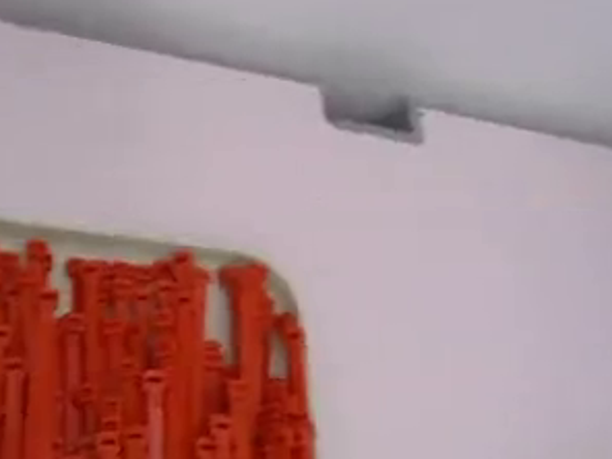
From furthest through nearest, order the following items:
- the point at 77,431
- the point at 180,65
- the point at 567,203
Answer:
the point at 567,203 → the point at 180,65 → the point at 77,431

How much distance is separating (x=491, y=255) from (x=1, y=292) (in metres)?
0.27

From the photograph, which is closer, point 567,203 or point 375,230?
point 375,230

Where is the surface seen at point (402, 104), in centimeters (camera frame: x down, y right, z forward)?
(-7.9, 6.0, 52.4)

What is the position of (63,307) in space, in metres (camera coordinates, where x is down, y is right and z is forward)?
(0.033, -0.104, 0.341)

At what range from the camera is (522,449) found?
15.82 inches

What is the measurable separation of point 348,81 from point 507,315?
0.17 m

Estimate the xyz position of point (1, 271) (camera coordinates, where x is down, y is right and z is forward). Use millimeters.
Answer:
(18, -128, 332)

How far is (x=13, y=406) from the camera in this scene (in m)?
0.30

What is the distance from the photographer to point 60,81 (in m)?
0.41

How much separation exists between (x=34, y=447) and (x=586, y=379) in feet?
0.98

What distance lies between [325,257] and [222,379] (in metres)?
0.10

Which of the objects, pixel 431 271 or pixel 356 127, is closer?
pixel 431 271

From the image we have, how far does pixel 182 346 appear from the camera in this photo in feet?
1.11

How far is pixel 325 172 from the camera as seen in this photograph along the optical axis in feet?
1.49

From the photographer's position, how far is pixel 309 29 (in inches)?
18.86

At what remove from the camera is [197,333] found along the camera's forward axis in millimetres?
345

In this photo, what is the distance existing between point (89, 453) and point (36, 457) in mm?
20

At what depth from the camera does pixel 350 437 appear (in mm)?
365

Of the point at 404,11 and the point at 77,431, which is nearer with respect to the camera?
the point at 77,431

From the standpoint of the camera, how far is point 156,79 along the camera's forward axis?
44.0cm

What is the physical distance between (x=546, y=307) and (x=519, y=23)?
6.71 inches

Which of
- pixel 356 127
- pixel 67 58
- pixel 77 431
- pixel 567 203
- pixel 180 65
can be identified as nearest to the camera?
pixel 77 431
